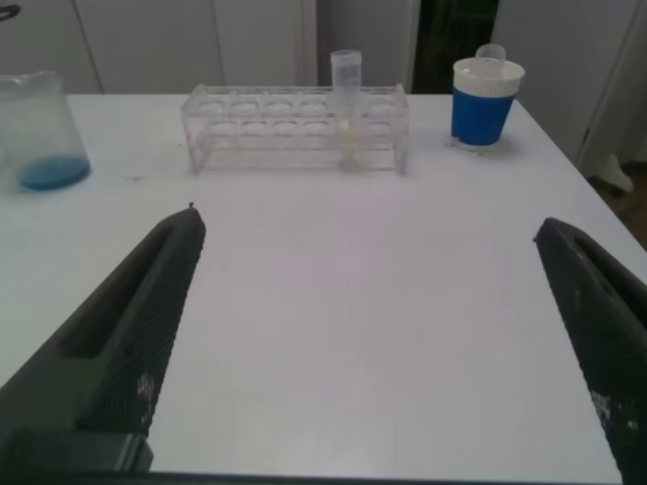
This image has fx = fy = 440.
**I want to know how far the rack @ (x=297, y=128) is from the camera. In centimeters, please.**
50

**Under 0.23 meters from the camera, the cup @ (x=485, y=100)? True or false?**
False

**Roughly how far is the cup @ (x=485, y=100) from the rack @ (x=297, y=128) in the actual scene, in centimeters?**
21

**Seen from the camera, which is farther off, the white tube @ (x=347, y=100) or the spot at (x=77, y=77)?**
spot at (x=77, y=77)

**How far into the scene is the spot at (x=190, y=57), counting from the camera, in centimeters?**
136

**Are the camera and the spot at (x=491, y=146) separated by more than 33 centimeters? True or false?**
True

